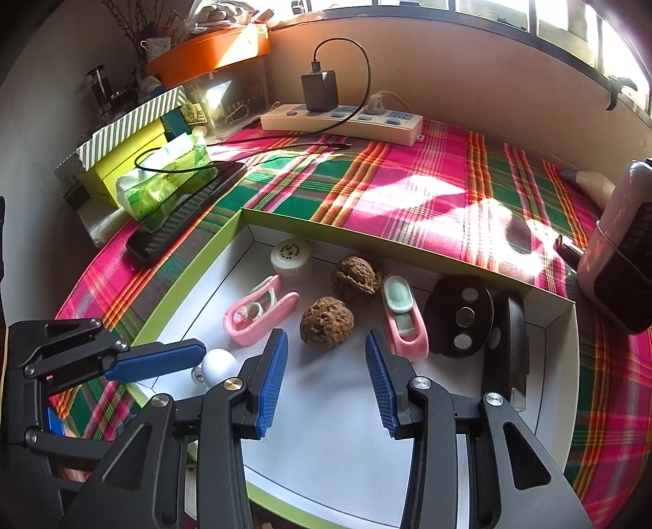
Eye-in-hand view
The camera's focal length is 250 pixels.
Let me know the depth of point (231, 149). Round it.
34 centimeters
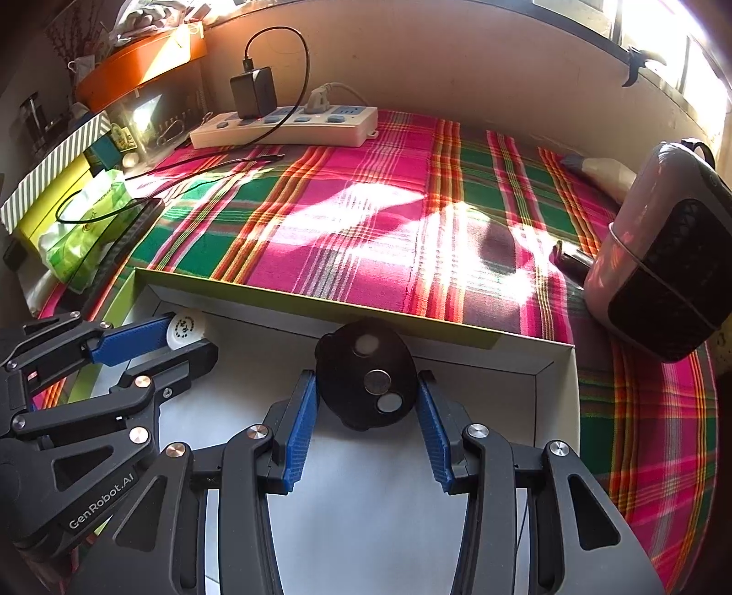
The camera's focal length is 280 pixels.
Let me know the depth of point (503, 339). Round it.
11 centimeters
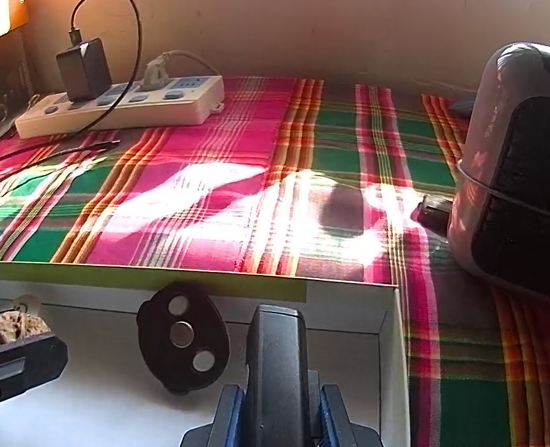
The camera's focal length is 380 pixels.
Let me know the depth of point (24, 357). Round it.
11 centimeters
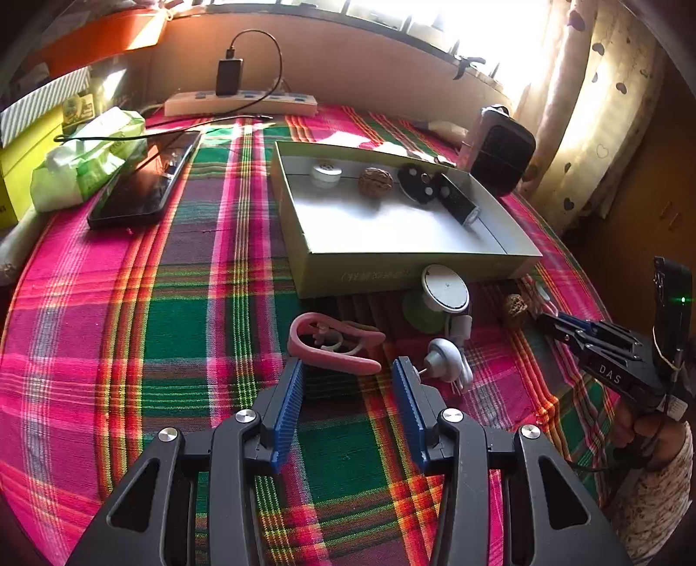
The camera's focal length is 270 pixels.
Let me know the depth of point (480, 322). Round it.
19 centimeters
